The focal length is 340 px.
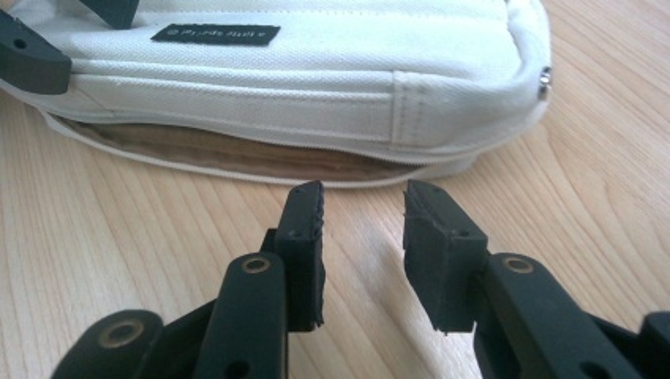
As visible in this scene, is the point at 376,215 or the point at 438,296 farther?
the point at 376,215

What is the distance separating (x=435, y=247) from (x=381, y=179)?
62mm

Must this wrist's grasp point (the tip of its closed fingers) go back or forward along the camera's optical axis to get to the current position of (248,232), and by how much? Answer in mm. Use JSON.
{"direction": "forward", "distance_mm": 24}

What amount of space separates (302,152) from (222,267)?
0.180 ft

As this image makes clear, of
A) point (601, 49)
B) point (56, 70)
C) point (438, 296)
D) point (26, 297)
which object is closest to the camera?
point (438, 296)

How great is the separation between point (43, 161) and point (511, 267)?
193mm

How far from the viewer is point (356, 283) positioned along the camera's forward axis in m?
0.12

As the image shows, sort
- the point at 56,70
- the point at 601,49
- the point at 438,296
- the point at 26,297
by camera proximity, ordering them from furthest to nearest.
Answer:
the point at 601,49 → the point at 26,297 → the point at 56,70 → the point at 438,296

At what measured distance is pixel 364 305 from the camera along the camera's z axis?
12.2cm

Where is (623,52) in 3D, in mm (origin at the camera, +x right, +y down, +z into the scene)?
(138, -65, 163)

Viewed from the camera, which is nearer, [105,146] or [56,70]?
[56,70]

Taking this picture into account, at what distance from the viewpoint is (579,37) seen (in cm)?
16.9

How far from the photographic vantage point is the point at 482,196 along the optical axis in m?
0.14

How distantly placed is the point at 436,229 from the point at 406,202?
0.068ft

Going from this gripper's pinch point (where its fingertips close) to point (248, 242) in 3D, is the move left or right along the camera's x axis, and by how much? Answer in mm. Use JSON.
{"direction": "left", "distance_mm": 42}

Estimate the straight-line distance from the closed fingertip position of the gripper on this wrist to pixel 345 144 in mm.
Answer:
24

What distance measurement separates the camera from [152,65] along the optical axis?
0.11 m

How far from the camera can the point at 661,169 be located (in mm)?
137

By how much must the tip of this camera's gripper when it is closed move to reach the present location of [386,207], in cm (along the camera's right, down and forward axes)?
(1.2, 0.1, 2.4)

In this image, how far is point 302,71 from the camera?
10.3cm

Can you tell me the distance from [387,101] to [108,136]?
122mm

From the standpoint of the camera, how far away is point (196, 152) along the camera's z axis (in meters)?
0.15

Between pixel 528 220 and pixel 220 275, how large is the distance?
4.70 inches

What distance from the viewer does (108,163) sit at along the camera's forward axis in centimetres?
15.4

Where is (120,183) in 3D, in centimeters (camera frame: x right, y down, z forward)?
(-9.3, -0.2, 14.9)

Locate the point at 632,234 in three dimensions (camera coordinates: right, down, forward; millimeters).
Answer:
(111, 17, 126)

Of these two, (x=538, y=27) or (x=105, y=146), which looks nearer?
(x=538, y=27)
